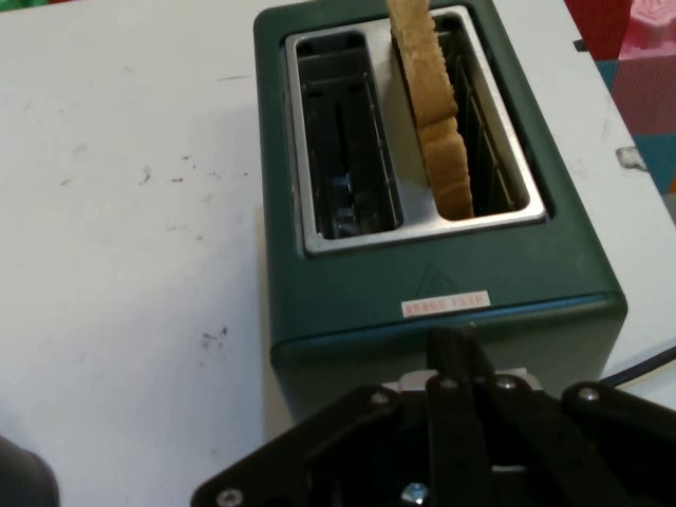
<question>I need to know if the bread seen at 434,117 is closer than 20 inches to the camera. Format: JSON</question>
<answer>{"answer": true}</answer>
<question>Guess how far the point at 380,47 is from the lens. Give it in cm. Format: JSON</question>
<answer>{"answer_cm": 32.1}</answer>
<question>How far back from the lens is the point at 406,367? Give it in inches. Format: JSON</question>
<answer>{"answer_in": 9.3}</answer>
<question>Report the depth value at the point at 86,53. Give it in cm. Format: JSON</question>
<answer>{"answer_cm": 64.5}</answer>
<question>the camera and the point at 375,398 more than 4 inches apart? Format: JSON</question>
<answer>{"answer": true}</answer>
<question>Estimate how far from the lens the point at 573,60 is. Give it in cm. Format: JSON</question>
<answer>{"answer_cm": 54.4}</answer>
